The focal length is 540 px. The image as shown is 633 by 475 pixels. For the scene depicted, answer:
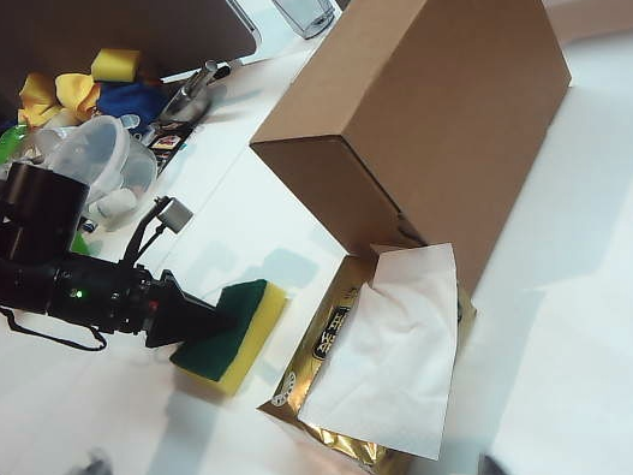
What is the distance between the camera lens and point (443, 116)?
0.355m

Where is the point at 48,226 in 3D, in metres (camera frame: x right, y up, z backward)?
(-0.213, 0.008, -0.451)

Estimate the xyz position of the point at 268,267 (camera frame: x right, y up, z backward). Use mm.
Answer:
(-50, -31, -572)

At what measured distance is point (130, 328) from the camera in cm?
46.9

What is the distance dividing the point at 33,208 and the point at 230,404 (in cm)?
22.5

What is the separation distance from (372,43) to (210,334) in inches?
11.73

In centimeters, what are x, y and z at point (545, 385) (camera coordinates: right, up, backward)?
(14.0, -9.0, -32.7)

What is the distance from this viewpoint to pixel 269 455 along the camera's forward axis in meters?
0.418

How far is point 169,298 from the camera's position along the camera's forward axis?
0.481 metres

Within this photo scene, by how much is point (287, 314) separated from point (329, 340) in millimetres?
149

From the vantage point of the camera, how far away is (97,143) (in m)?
0.916

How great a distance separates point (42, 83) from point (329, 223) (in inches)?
43.07

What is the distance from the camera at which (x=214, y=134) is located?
0.879m

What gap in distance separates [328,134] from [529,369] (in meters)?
0.194

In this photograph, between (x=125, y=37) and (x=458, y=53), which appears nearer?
(x=458, y=53)

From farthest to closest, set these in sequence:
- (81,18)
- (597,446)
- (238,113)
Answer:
(81,18), (238,113), (597,446)

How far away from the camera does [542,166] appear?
0.439 metres

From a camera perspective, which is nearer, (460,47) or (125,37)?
(460,47)

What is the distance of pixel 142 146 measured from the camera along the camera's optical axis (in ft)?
2.947

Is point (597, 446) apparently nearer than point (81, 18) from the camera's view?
Yes

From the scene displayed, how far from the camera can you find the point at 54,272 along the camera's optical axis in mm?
450

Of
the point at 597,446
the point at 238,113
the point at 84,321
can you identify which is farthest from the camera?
the point at 238,113

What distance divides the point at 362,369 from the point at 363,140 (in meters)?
0.141
